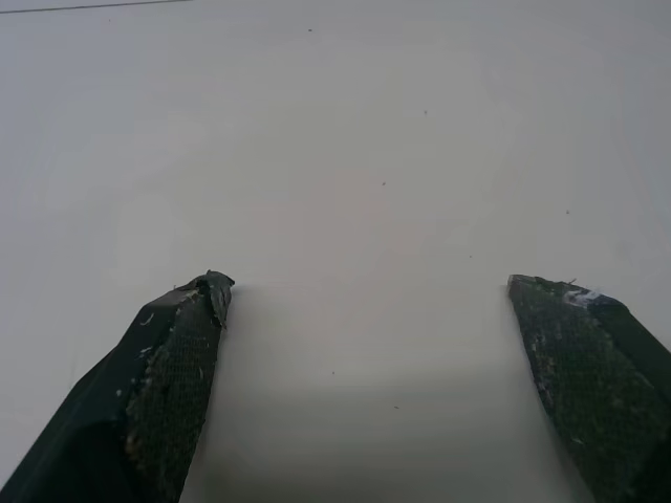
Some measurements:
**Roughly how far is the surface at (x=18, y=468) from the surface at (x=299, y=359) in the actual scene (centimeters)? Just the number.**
5.7

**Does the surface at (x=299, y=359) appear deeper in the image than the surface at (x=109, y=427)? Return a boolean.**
true

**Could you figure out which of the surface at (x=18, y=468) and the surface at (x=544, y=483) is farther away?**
surface at (x=544, y=483)

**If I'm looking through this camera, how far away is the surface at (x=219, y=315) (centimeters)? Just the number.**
9.4

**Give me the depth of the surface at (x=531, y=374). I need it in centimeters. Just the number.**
9.6

